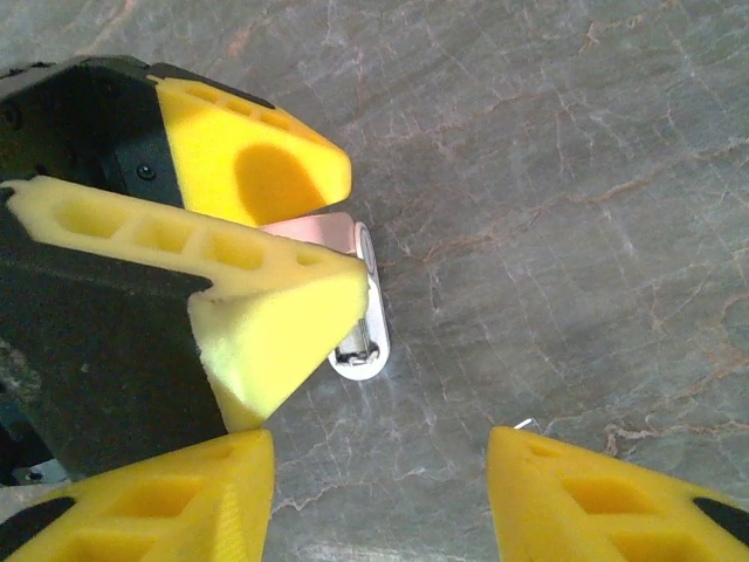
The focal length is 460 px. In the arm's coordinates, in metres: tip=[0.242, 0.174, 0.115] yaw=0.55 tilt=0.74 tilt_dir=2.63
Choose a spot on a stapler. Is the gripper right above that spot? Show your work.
Stapler: pixel (365, 337)
Spot straight below the gripper: (484, 404)
Gap right in the image ≈ -0.050 m
Gap up in the image ≈ 0.029 m
Image right, in the arm's axes = (cos(yaw), sin(yaw)) = (cos(0.55), sin(0.55)) = (0.853, 0.523)
Image up, in the arm's axes = (-sin(yaw), cos(yaw)) = (-0.523, 0.853)
Move = gap right × image right + gap up × image up = -0.050 × (0.853, 0.523) + 0.029 × (-0.523, 0.853) = (-0.058, -0.001) m
Goal = tip + move = (0.242, 0.174) + (-0.058, -0.001) = (0.184, 0.173) m
Distance to move = √((-0.058)² + (-0.001)²) = 0.058 m
Lined up (within 0.02 m)? 0.058 ≥ 0.02, so no
